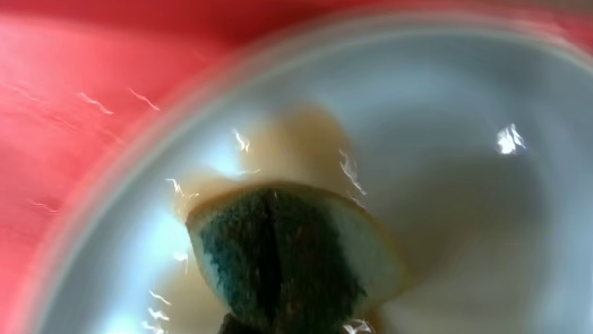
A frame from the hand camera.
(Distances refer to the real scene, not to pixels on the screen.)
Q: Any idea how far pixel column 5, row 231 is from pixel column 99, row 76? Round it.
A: 0.04 m
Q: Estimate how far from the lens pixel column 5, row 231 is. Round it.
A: 0.08 m
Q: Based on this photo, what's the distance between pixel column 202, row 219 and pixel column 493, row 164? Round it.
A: 0.08 m
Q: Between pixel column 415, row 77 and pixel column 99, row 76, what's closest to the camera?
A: Pixel column 99, row 76
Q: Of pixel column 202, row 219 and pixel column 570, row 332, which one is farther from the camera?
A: Pixel column 570, row 332
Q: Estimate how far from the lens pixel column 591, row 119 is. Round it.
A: 0.11 m
